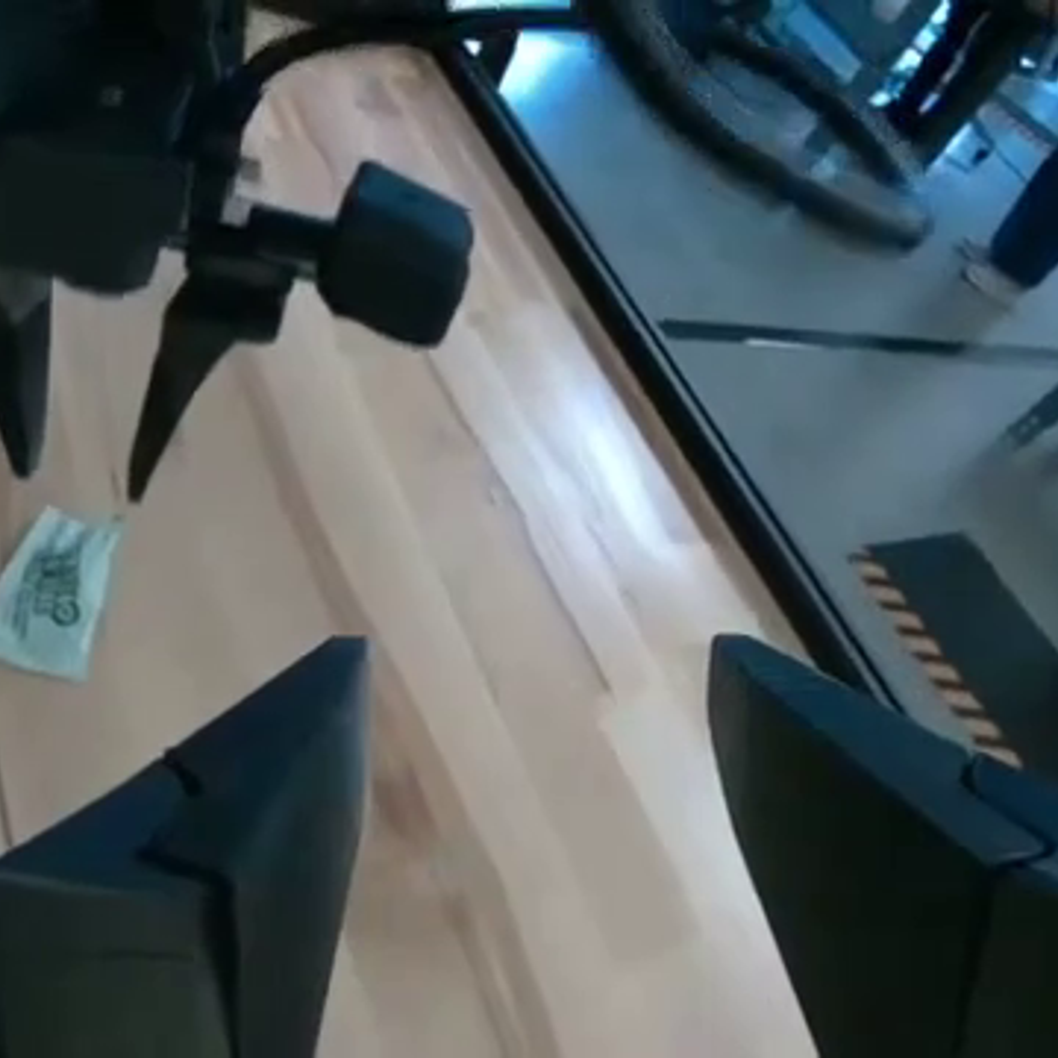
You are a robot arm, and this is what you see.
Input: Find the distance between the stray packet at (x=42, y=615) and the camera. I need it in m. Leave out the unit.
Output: 0.307
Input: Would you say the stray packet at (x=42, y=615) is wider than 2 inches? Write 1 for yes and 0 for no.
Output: 0
